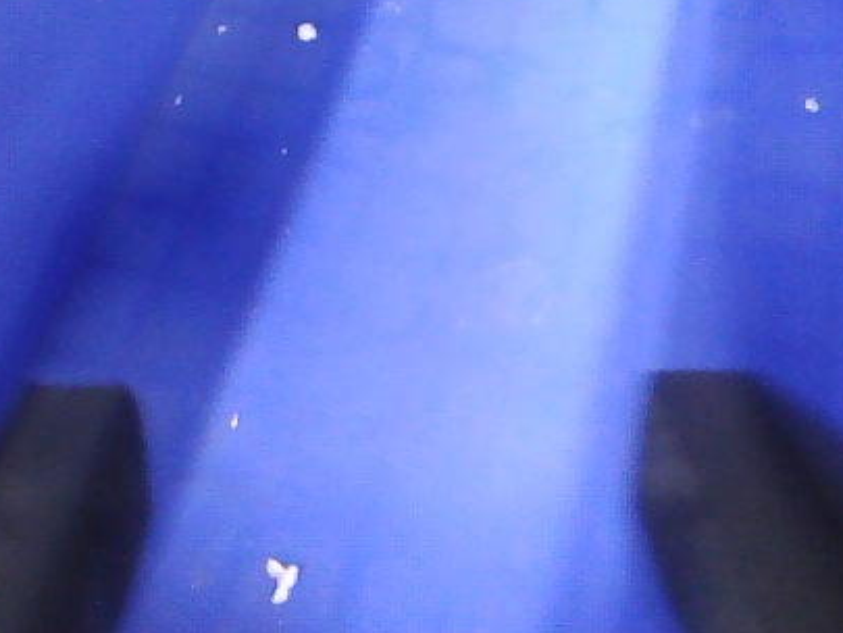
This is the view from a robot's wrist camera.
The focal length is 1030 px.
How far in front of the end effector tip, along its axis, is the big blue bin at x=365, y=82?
About 28.4 cm.
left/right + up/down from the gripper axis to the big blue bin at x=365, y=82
0.1 cm left, then 4.2 cm down.
